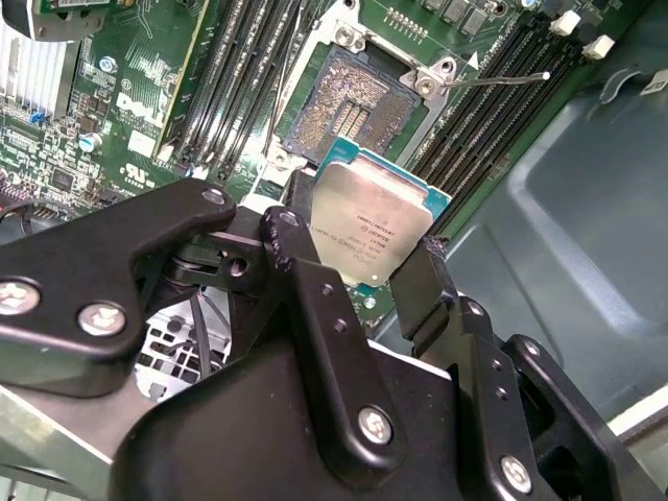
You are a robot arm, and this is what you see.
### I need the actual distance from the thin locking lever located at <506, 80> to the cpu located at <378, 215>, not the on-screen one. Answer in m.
0.074 m.

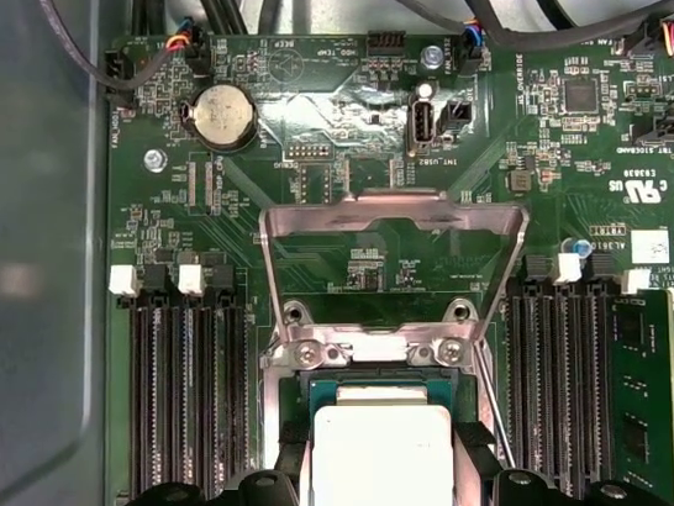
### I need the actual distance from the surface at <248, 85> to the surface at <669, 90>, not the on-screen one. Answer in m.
0.147 m.

